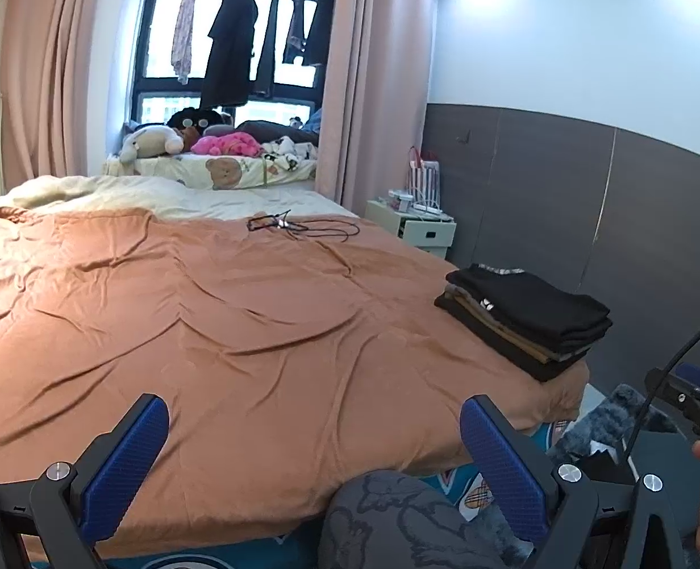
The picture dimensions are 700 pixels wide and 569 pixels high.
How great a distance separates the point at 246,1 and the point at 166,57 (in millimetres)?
831

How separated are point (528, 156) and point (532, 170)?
8.0 centimetres

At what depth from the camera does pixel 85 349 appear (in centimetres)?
46.1

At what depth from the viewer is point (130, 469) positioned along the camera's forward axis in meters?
0.077

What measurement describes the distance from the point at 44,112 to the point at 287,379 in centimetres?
177.1

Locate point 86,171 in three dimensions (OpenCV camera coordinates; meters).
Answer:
(-1.342, -0.606, 1.371)

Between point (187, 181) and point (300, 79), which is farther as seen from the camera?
point (300, 79)

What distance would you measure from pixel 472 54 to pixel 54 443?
7.976 feet

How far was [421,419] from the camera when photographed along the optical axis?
1.554 feet

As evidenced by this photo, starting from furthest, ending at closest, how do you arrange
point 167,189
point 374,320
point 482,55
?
point 482,55
point 167,189
point 374,320

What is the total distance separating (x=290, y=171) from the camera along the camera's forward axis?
192.7cm

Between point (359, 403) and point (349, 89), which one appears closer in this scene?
point (359, 403)

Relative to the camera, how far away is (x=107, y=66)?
3.980 feet

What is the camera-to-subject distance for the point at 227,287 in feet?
2.489

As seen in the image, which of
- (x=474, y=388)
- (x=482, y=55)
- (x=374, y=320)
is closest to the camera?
(x=474, y=388)

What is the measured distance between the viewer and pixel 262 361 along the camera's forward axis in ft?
1.763

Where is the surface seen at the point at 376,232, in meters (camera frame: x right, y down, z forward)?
(0.100, -0.193, 1.293)

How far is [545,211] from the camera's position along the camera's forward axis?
152.0cm

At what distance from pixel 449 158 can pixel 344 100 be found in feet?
2.422

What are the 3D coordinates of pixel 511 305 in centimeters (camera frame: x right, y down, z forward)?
(33.4, 4.1, 67.0)

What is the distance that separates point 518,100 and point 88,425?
2083mm

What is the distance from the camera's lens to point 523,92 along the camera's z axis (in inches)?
58.96
